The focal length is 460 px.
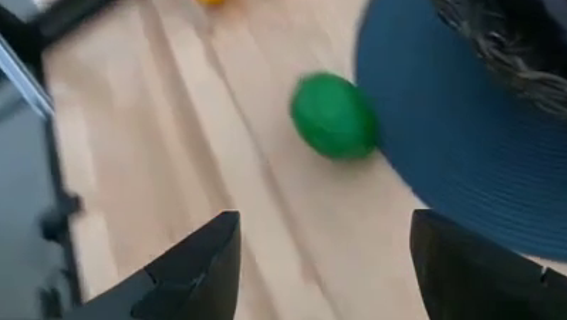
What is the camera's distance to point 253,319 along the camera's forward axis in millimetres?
391

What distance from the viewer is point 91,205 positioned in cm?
50.7

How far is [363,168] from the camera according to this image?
1.328 ft

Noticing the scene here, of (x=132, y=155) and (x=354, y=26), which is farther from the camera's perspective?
(x=132, y=155)

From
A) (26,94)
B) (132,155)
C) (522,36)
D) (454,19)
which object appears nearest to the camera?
(454,19)

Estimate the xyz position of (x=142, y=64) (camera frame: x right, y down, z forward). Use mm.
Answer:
(-174, -118, 561)

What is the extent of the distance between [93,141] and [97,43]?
0.505 feet

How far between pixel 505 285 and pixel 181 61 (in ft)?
1.678

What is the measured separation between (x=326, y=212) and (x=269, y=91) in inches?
5.73

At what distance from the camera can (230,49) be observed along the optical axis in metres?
0.516

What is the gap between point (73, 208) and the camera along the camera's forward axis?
1.671ft

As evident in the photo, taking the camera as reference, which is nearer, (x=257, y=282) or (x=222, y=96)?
(x=257, y=282)

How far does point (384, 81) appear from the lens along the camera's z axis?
16.76 inches

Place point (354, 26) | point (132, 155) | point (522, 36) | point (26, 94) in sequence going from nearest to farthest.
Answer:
point (522, 36)
point (354, 26)
point (132, 155)
point (26, 94)

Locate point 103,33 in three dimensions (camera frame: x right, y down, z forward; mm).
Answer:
(-246, -172, 617)

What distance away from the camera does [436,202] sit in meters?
0.369

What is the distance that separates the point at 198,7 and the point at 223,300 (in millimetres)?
529

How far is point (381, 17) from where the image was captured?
0.452 meters

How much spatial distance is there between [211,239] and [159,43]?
0.521 metres

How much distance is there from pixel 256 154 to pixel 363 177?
11.0cm

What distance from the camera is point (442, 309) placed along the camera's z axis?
0.295ft

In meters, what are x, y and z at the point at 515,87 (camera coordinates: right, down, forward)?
(0.148, -0.047, 0.293)

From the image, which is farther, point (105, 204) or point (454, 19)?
point (105, 204)
